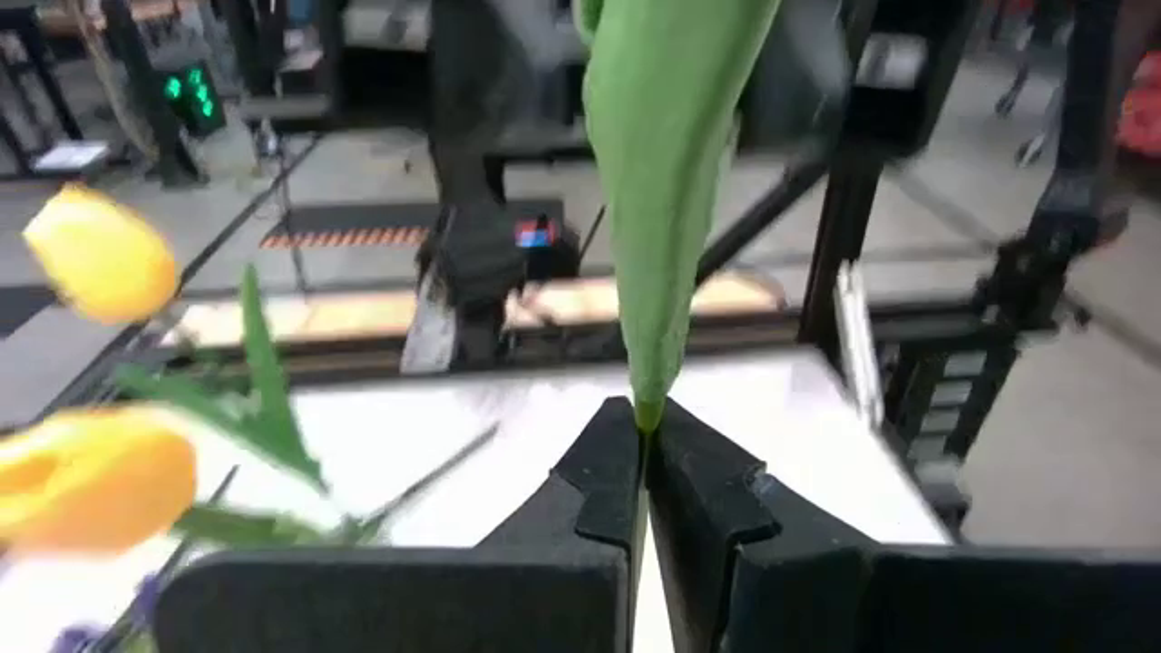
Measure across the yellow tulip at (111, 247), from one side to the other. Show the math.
Real span ≈ 3.6 cm
Edge pixels: (62, 297), (140, 219)
Span in the image = √((140 - 62)² + (297 - 219)²) = 110 px
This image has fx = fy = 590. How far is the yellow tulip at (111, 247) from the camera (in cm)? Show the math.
Distance from the camera = focal length · real span / span in the image = 590 · 3.6 / 110 = 19.3 cm
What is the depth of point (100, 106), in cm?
408.2
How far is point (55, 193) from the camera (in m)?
3.503
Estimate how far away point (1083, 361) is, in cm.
206.9
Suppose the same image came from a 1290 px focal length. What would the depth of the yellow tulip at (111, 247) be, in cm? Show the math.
Distance from the camera = focal length · real span / span in the image = 1290 · 3.6 / 110 = 42.2 cm
